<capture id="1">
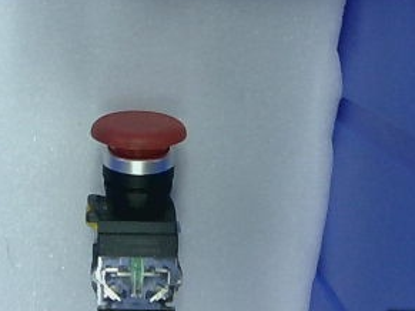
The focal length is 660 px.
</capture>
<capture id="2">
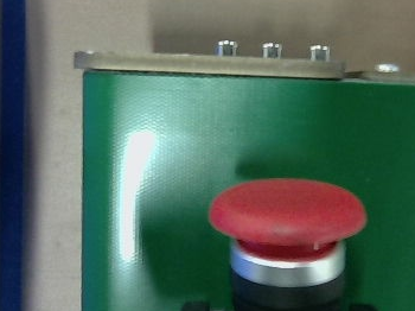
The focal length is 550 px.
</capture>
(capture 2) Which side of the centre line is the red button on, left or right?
right
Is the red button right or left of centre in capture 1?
left
